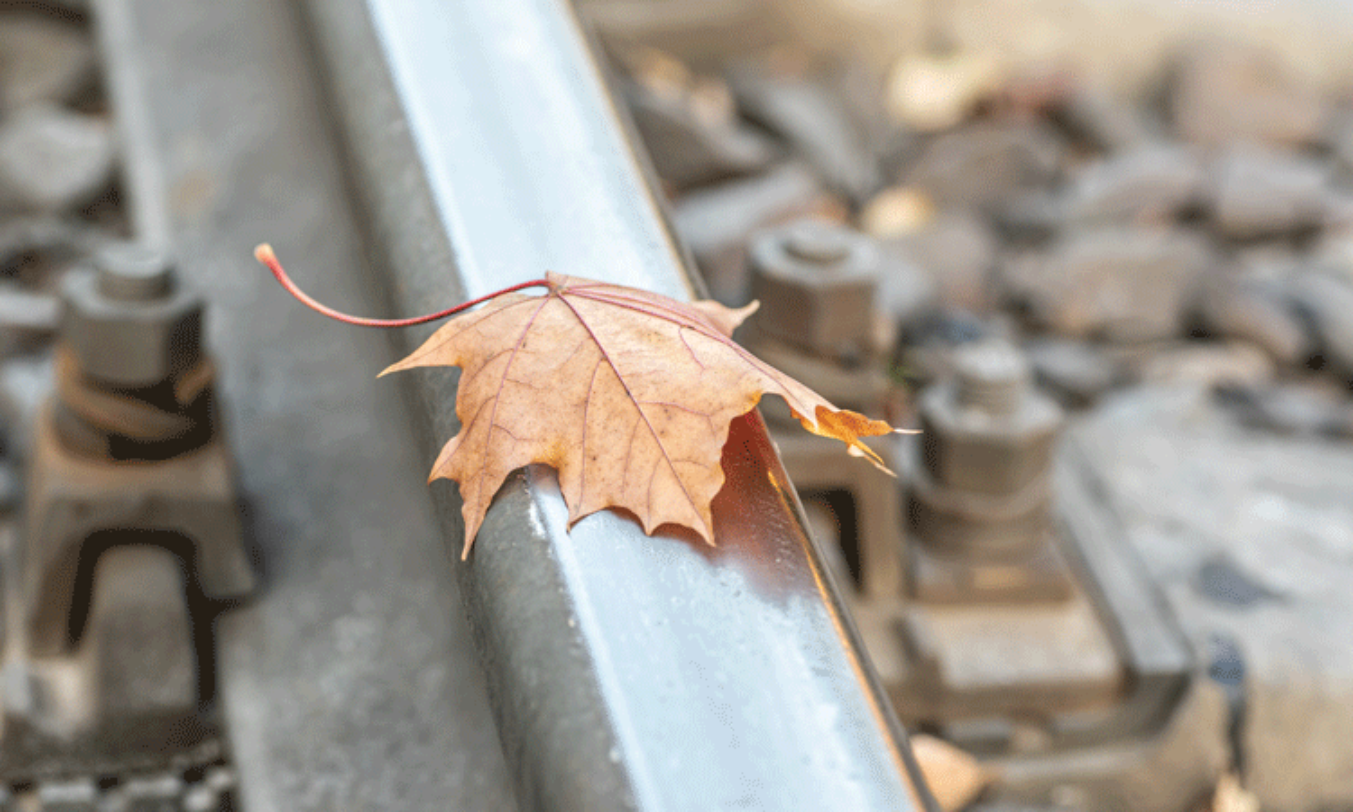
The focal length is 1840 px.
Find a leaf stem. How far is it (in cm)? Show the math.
Pixel: (363, 320)
Opposite edges: (255, 258), (547, 284)
Apparent span = √((547 - 255)² + (284 - 258)²) = 293 px
True span ≈ 7.5 cm
Depth = focal length × true span / apparent span = 1840 × 7.5 / 293 = 47.1 cm
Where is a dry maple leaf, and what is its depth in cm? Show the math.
Pixel: (603, 397)
Opposite edges: (257, 251), (890, 430)
Apparent span = √((890 - 257)² + (430 - 251)²) = 658 px
True span ≈ 16.3 cm
Depth = focal length × true span / apparent span = 1840 × 16.3 / 658 = 45.6 cm
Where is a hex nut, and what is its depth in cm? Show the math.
Pixel: (130, 332)
Opposite edges: (62, 316), (201, 349)
Apparent span = √((201 - 62)² + (349 - 316)²) = 143 px
True span ≈ 4.4 cm
Depth = focal length × true span / apparent span = 1840 × 4.4 / 143 = 56.6 cm
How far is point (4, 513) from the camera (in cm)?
66.4
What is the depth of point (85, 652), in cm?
58.9
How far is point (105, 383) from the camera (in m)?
0.579
